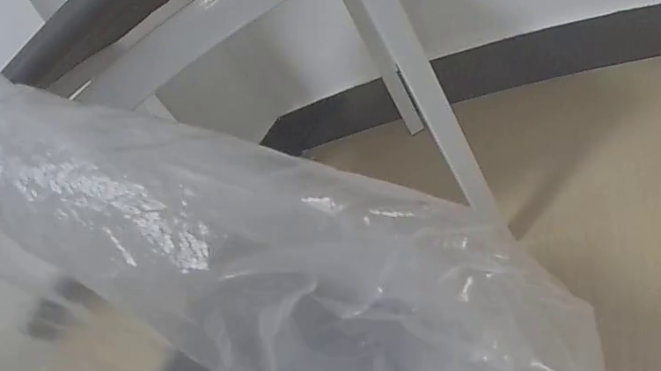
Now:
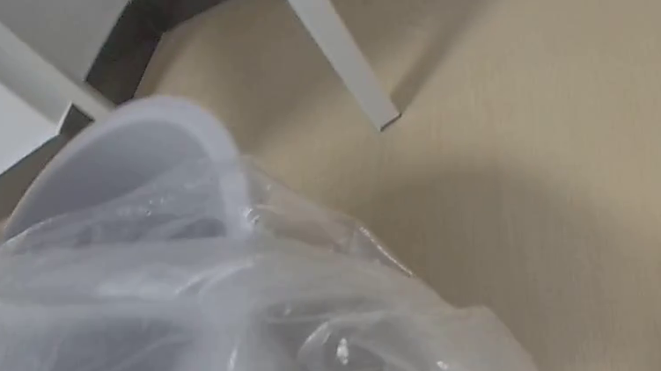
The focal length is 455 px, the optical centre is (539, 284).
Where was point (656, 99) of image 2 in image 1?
out of view
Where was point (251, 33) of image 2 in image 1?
[384, 160]
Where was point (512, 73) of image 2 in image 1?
[610, 211]
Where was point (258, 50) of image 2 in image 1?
[394, 176]
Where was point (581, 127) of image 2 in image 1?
out of view
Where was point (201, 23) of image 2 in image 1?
[341, 146]
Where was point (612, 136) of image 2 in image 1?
out of view
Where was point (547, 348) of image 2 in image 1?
out of view
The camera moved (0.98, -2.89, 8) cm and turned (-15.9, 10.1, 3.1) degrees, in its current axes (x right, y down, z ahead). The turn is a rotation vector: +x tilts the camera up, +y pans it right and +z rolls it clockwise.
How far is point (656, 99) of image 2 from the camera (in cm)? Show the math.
In image 1: out of view, so can't triangulate
Depth by eye ≈ 39.4 cm
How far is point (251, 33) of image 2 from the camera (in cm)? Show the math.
In image 1: (384, 160)
Lens distortion: too large to triangulate
Depth by eye ≈ 53.8 cm
